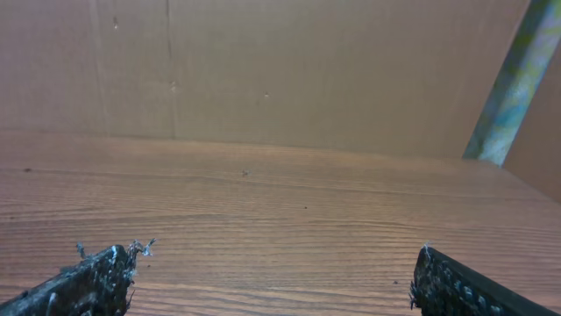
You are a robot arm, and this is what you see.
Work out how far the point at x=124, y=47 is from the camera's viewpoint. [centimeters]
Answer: Approx. 54.8 centimeters
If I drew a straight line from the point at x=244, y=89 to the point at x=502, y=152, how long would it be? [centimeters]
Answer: Approx. 59.7 centimeters
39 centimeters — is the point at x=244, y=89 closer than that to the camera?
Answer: No
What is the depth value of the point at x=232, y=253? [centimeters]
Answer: Approx. 34.0 centimeters
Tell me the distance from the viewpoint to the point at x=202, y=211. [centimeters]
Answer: Approx. 40.6 centimeters
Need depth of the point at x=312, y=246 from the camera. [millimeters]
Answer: Approx. 362 millimeters
